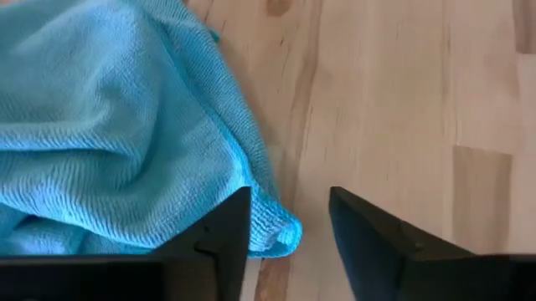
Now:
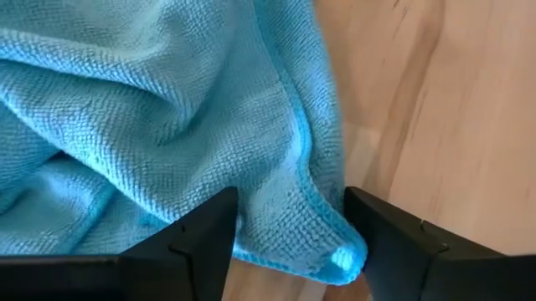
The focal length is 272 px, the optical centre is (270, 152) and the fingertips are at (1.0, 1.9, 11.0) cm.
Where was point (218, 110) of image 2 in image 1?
[162, 150]
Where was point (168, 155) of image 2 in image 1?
[130, 194]
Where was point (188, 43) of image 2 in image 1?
[126, 104]
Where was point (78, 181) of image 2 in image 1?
[47, 237]
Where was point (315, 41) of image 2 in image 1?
[228, 78]
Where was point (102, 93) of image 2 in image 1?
[62, 159]
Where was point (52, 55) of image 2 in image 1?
[11, 139]
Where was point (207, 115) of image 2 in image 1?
[155, 156]
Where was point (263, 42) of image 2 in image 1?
[186, 86]
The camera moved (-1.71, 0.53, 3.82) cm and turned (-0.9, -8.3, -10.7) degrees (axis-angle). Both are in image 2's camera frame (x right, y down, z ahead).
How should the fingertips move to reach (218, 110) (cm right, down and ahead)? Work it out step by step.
Match in image 1: (162, 150)
Lens distortion: small
Without the rotation = (162, 150) rotated by (0.9, 8.3, 10.7) degrees = (208, 130)
Shift in y = 130 - 110 = 20 px
Pixels from centre = 130 - 152 = -22 px
Depth = (focal length × move down - pixels from centre × move ahead) / shift = (272 × 0.53 - (-22) × 3.82) / 20 = (144.16 - (-84.04)) / 20 = 228.2 / 20 = 11.4 cm
Right of the camera = (x - centre x) × depth / focal length = (218 - 270) × 11.4 / 272 = -2.2 cm
Down from the camera = (y - centre y) × depth / focal length = (110 - 152) × 11.4 / 272 = -1.8 cm
Offset = (right, down, depth) - fingertips = (-2.2, -1.8, 11.4) - (1.0, 1.9, 11.0) = (-3.2, -3.7, 0.4) cm
Would the fingertips close on that exact spot? no
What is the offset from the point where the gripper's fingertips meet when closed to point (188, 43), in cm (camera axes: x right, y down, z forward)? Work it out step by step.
Match in image 1: (126, 104)
Lens distortion: small
Without the rotation = (126, 104) rotated by (0.9, 8.3, 10.7) degrees = (183, 82)
Shift in y = 82 - 43 = 39 px
Pixels from centre = 82 - 152 = -70 px
Depth = (focal length × move down - pixels from centre × move ahead) / shift = (272 × 0.53 - (-70) × 3.82) / 39 = (144.16 - (-267.4)) / 39 = 411.56 / 39 = 10.6 cm
Right of the camera = (x - centre x) × depth / focal length = (188 - 270) × 10.6 / 272 = -3.2 cm
Down from the camera = (y - centre y) × depth / focal length = (43 - 152) × 10.6 / 272 = -4.2 cm
Offset = (right, down, depth) - fingertips = (-3.2, -4.2, 10.6) - (1.0, 1.9, 11.0) = (-4.2, -6.1, -0.4) cm
Would the fingertips close on that exact spot? no
